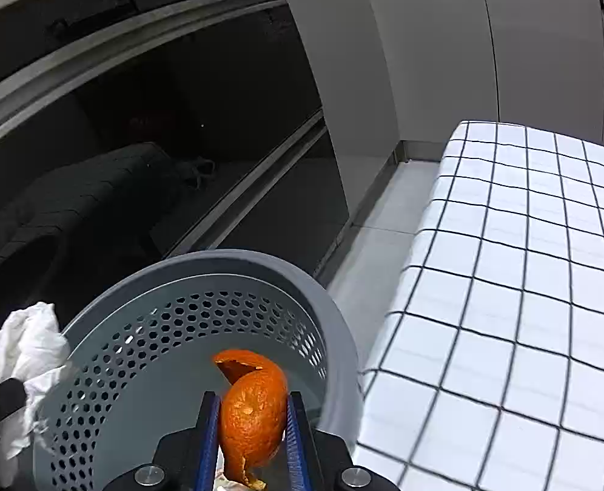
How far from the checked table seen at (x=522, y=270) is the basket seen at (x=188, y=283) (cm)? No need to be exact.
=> 27cm
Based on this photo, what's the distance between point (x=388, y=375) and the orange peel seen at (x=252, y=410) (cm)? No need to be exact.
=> 12cm
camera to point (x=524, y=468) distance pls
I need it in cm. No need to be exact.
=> 14cm
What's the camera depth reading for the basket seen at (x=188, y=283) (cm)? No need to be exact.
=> 32cm
